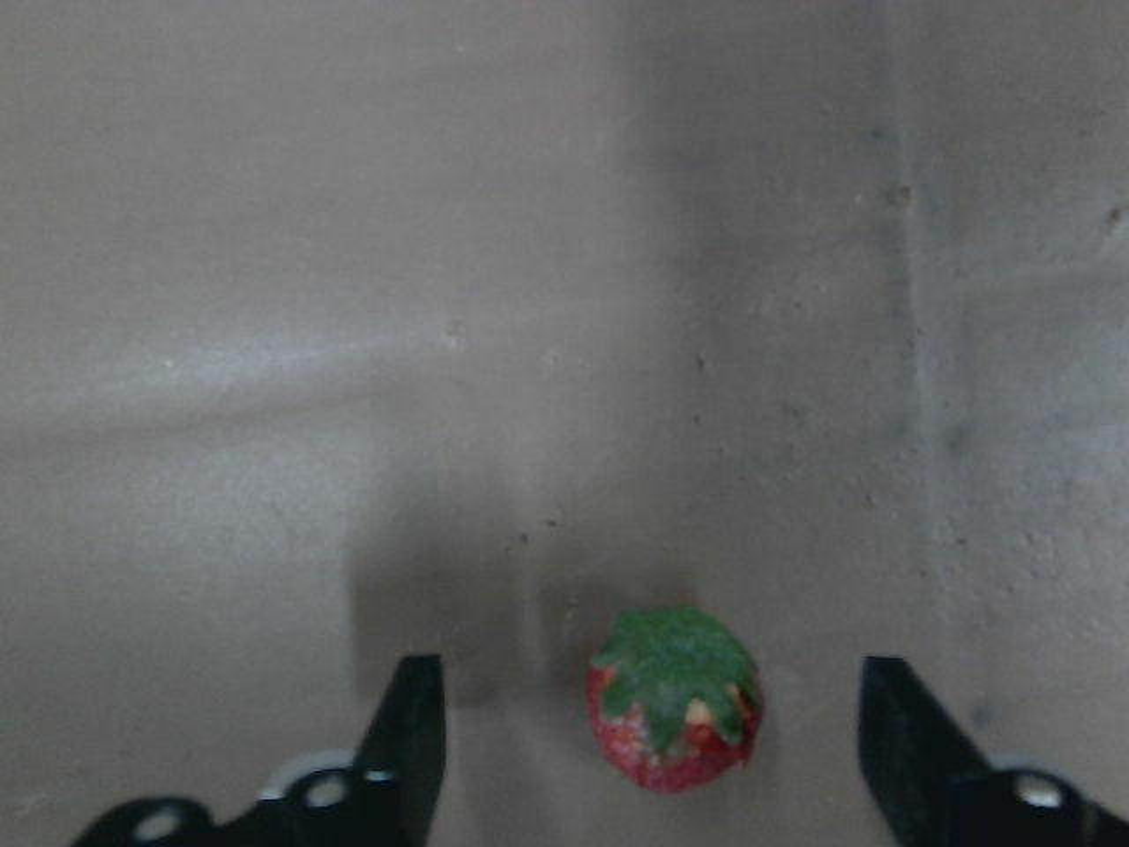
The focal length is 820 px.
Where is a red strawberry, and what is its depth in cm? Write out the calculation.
Location: (674, 701)
Endpoints: (675, 607), (675, 791)
Apparent span = 791 - 607 = 184 px
Actual span ≈ 2.9 cm
Depth = focal length × actual span / apparent span = 820 × 2.9 / 184 = 12.9 cm
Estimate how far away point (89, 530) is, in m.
0.139
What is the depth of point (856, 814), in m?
0.160
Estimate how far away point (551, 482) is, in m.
0.147
